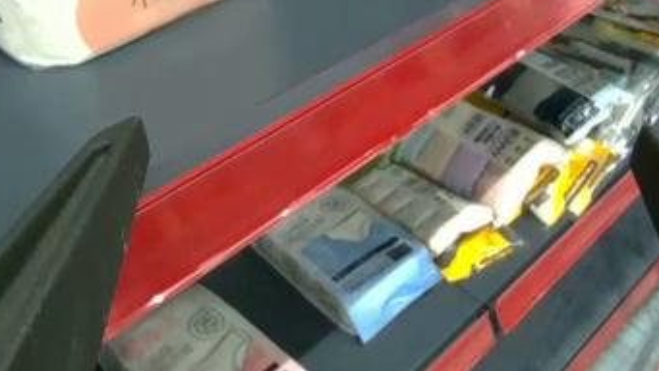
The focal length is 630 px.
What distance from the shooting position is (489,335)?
2.354ft

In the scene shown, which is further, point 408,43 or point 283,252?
point 283,252

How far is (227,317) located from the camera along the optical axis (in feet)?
2.176

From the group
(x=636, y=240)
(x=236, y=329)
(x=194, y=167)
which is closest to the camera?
(x=194, y=167)

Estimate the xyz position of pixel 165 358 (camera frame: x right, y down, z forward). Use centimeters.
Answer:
(-16.4, 17.2, 64.1)

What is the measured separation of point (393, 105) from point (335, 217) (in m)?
0.437

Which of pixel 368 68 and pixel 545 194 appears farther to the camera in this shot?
pixel 545 194

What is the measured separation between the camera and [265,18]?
33.9 cm

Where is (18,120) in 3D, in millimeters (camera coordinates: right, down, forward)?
(-139, -29, 287)

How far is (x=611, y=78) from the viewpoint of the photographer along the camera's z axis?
89.3 cm

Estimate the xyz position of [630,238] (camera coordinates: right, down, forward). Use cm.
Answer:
(60.4, 10.6, 125.7)

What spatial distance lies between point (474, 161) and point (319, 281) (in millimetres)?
255

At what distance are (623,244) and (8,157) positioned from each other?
1.219 m

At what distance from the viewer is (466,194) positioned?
30.75 inches

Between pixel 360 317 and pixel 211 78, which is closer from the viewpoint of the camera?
pixel 211 78

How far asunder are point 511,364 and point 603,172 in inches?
17.12

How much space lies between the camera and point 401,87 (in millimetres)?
324

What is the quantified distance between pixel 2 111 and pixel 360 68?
166 millimetres

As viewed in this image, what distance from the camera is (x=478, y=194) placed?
2.529ft

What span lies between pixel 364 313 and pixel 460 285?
5.18 inches

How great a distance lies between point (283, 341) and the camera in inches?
27.12

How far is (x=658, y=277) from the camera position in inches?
48.29

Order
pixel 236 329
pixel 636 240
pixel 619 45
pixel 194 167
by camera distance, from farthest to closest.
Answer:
pixel 636 240 → pixel 619 45 → pixel 236 329 → pixel 194 167
